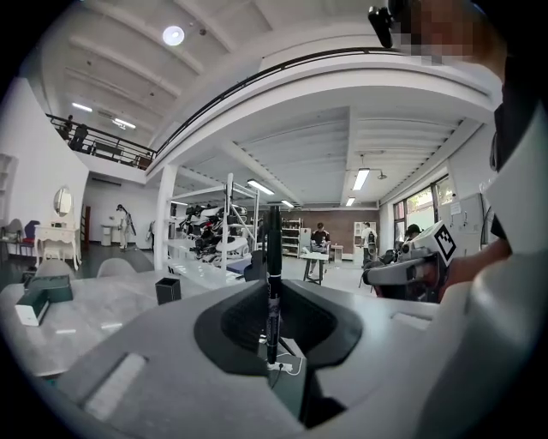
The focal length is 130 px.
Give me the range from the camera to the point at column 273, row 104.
111.5 cm
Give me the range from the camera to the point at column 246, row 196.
190.7 cm
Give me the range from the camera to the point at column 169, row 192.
240.7 cm
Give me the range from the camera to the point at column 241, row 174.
372.0 cm
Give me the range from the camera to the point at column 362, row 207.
490.2 cm
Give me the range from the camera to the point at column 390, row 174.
269.8 cm
